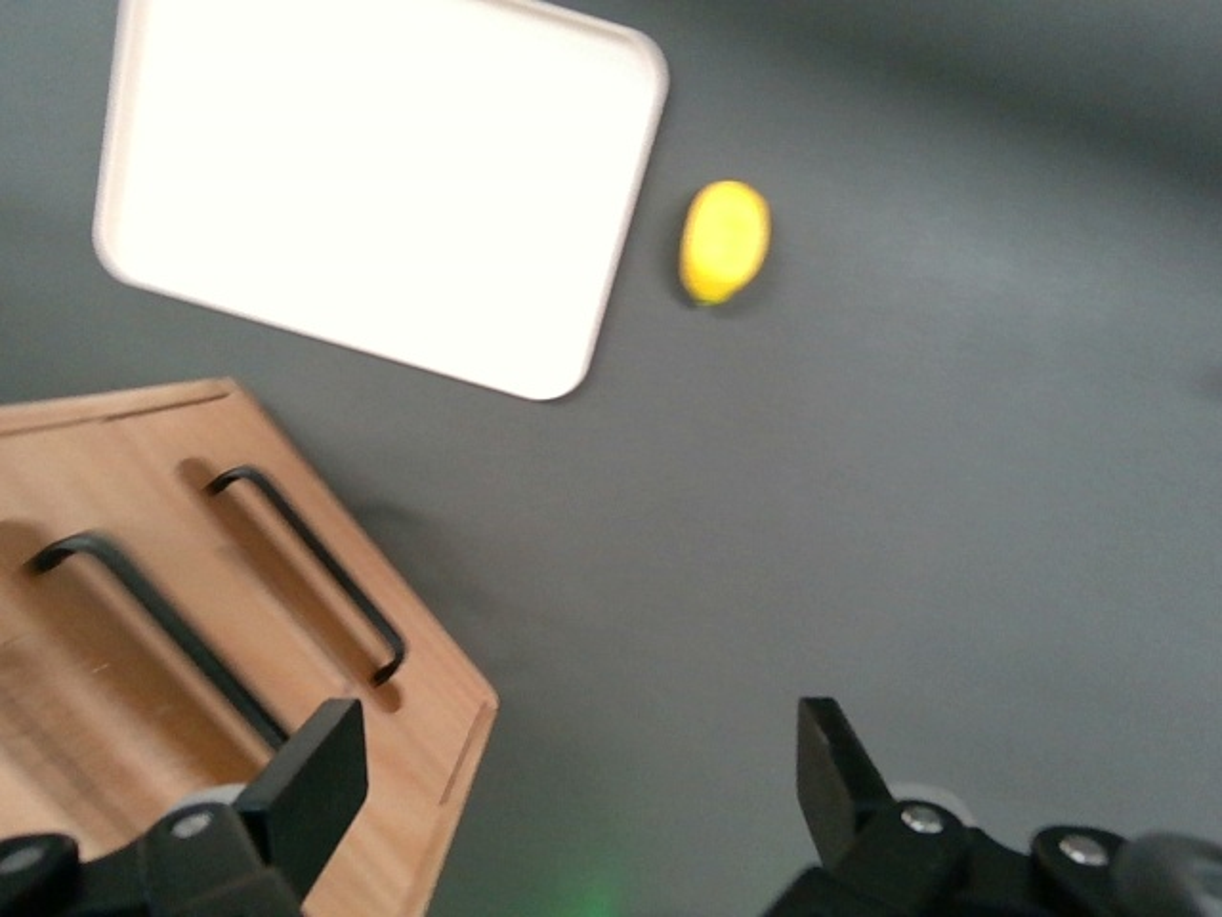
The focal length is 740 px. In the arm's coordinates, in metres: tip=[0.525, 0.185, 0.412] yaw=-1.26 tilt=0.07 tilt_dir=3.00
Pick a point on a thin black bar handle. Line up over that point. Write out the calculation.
Thin black bar handle: pixel (86, 543)
Where the gripper would land: (625, 423)
Gap right in the image ≈ -0.228 m
Gap up in the image ≈ -0.009 m
Image right, in the arm's axes = (cos(yaw), sin(yaw)) = (cos(-1.26), sin(-1.26)) = (0.306, -0.952)
Image up, in the arm's axes = (-sin(yaw), cos(yaw)) = (0.952, 0.306)
Move = gap right * image right + gap up * image up = -0.228 * (0.306, -0.952) + (-0.009) * (0.952, 0.306) = (-0.078, 0.214) m
Target = tip + move = (0.525, 0.185) + (-0.078, 0.214) = (0.447, 0.399) m
Distance to move = sqrt((-0.078)^2 + 0.214^2) = 0.228 m
Lined up to begin with (within 0.02 m)? 0.228 >= 0.02, so no
